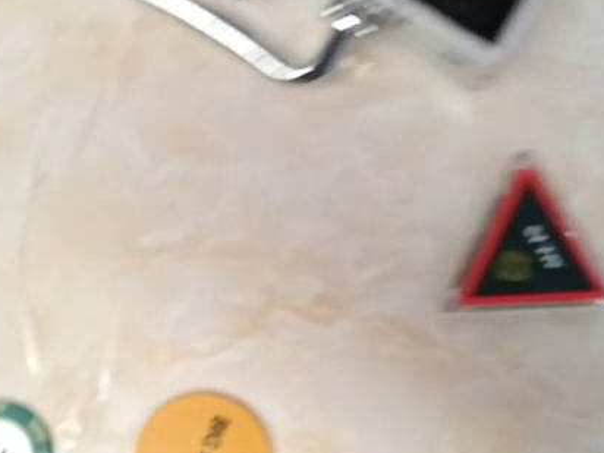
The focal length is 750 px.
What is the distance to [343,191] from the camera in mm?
283

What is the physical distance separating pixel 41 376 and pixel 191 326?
0.191 ft

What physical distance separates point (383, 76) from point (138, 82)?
9.6 cm

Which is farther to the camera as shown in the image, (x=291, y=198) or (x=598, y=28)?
(x=598, y=28)

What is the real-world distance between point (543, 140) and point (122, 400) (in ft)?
0.629

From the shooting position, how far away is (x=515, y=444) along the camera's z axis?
274 millimetres

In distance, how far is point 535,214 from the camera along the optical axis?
0.912ft

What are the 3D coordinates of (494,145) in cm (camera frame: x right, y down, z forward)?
(7.6, -3.2, 29.2)

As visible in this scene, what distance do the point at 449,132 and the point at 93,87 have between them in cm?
14.0

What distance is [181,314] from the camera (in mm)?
270

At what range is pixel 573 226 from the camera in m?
0.289

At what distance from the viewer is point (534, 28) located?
30.2 cm

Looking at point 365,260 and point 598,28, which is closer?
point 365,260

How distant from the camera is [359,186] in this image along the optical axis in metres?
0.284

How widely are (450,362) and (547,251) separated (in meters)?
0.055

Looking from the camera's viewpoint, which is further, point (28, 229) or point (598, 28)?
point (598, 28)

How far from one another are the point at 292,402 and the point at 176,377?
4.3 centimetres

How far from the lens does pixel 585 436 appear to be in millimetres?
277

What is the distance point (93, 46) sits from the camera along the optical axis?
28.3 centimetres

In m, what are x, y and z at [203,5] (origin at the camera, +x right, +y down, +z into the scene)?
(-0.039, -0.088, 0.287)

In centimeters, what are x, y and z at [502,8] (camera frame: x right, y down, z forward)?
(7.5, -8.0, 26.7)
